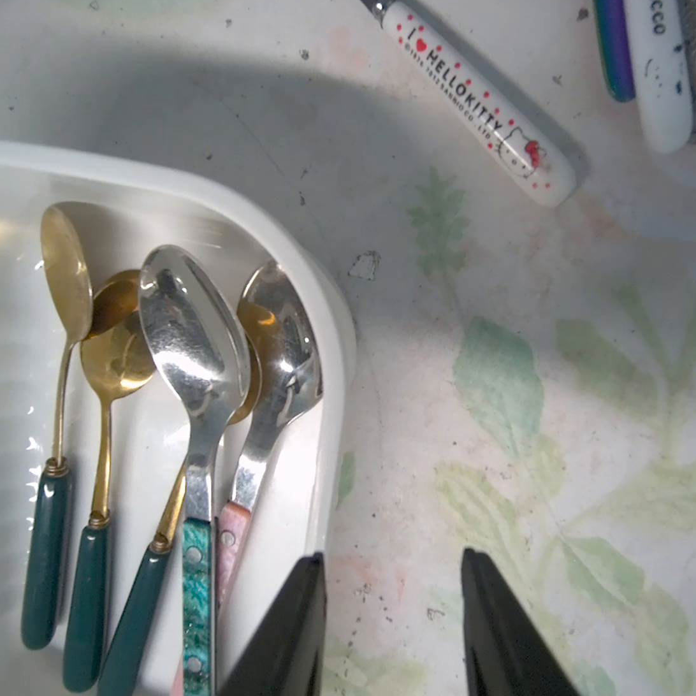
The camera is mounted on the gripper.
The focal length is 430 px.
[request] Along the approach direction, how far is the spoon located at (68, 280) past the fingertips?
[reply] 8.2 cm
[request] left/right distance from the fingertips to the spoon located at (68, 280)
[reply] left by 11.3 cm
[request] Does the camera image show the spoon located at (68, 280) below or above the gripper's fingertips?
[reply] above
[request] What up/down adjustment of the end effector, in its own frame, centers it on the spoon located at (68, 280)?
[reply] up by 3.0 cm
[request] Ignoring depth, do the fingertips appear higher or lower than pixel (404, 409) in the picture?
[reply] lower
